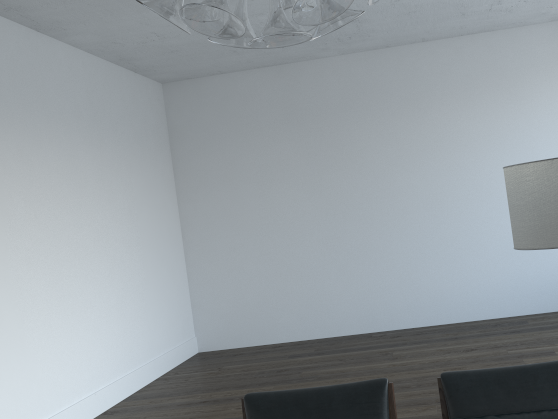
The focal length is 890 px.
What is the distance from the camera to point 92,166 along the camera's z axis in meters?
8.14

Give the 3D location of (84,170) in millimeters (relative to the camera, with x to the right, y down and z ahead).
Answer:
(-1724, -346, 7949)

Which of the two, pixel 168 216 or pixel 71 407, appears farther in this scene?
pixel 168 216

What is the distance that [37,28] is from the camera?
7280 mm

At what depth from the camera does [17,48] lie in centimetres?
697

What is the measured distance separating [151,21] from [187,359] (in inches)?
165

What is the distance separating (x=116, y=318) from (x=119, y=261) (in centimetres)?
58

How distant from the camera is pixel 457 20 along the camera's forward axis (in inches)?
357

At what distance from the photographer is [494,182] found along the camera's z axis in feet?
32.6

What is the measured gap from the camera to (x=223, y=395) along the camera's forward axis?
25.0 feet

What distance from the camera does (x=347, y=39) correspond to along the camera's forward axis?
9348mm

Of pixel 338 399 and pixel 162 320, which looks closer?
pixel 338 399

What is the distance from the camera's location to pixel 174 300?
32.8 feet

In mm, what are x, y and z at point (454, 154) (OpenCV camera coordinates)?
(1995, -625, 10003)

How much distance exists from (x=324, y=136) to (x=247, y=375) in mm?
3140

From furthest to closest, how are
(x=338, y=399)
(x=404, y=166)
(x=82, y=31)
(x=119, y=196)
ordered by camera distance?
(x=404, y=166)
(x=119, y=196)
(x=82, y=31)
(x=338, y=399)

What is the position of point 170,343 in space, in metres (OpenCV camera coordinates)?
(-1.17, 1.45, 9.64)

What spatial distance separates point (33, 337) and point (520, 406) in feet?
13.6

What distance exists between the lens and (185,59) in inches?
367

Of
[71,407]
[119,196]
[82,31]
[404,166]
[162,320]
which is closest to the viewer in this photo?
[71,407]

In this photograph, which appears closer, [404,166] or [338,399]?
[338,399]

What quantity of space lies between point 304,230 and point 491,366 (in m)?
3.58

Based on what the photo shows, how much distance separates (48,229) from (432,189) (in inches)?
184
